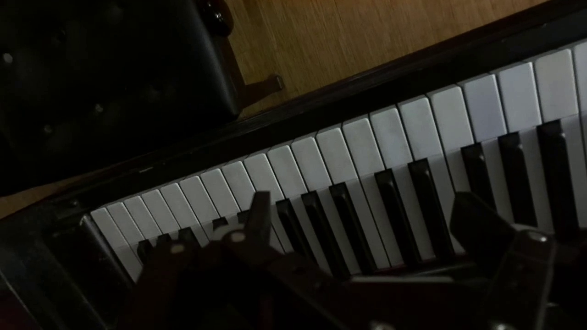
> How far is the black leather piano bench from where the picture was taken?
623 mm
